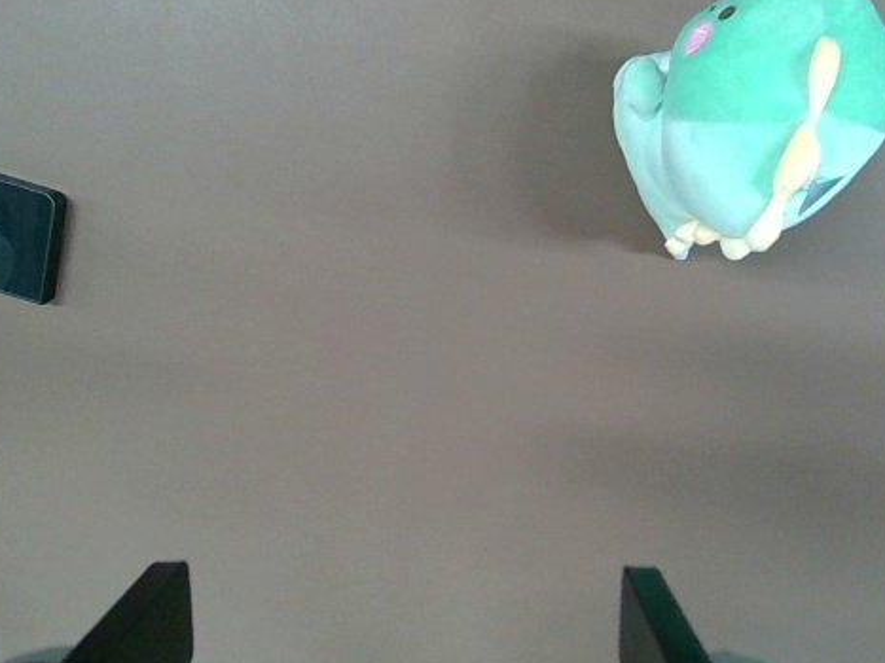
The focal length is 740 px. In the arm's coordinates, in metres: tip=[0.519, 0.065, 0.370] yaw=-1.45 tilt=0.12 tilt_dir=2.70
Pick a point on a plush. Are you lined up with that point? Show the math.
Plush: pixel (745, 125)
Going straight down, the gripper lands at: (475, 286)
Gap right in the picture ≈ 0.131 m
Gap up in the picture ≈ 0.105 m
Picture right, in the arm's axes = (cos(yaw), sin(yaw)) = (cos(-1.45), sin(-1.45)) = (0.121, -0.993)
Picture up, in the arm's axes = (-sin(yaw), cos(yaw)) = (0.993, 0.121)
Move = gap right × picture right + gap up × picture up = 0.131 × (0.121, -0.993) + 0.105 × (0.993, 0.121) = (0.120, -0.117) m
Goal = tip + move = (0.519, 0.065) + (0.120, -0.117) = (0.639, -0.052) m
Length of the move = √(0.120² + (-0.117)²) = 0.168 m
Lined up (within 0.02 m)? 0.168 ≥ 0.02, so no
